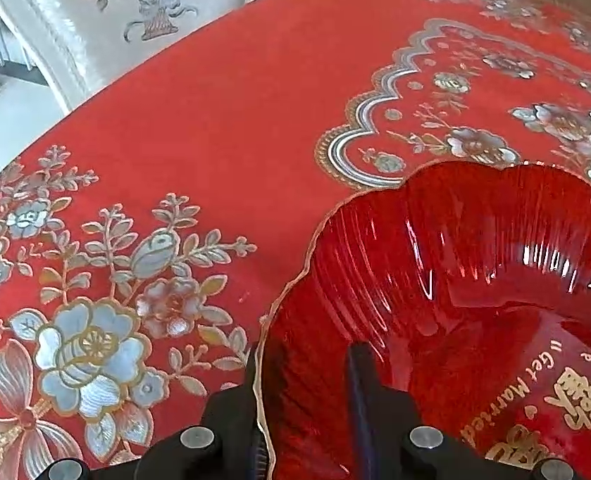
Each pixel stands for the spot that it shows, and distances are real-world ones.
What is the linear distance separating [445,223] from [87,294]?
146 mm

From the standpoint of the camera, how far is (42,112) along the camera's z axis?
5.299 ft

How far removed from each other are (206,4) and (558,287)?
677 mm

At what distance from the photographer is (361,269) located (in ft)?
0.456

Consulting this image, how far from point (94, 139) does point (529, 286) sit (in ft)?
0.796

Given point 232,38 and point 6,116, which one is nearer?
point 232,38

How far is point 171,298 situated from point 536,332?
0.477 ft

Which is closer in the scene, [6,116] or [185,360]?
[185,360]

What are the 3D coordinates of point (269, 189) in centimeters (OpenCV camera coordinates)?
(-1.2, -2.4, 20.6)

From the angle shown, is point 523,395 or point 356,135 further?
point 356,135

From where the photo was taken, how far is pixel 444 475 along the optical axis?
0.066m

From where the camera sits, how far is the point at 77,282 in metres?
0.170

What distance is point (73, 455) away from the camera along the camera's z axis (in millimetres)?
124

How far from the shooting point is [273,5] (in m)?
0.374

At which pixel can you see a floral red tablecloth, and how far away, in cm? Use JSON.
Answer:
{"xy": [187, 124], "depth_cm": 24.1}

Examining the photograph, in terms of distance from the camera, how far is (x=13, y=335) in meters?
0.152

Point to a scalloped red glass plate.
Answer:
(489, 300)

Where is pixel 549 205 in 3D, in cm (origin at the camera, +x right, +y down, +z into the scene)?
(10.3, -1.5, 15.5)

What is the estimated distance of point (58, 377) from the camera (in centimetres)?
14.2
